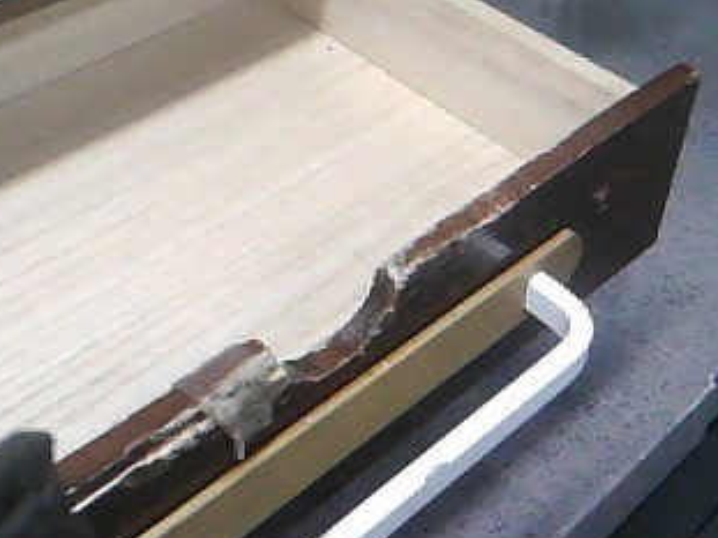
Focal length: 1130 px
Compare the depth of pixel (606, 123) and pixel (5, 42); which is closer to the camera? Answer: pixel (606, 123)
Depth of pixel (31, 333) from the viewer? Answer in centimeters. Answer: approx. 37.9 centimetres
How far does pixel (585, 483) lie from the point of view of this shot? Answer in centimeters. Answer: approx. 46.6 centimetres
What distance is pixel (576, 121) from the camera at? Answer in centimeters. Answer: approx. 40.1 centimetres
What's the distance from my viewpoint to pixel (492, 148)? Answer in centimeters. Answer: approx. 43.9 centimetres
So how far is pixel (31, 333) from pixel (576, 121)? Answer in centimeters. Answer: approx. 20.0 centimetres
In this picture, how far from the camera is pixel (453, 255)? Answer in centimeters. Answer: approx. 31.3 centimetres
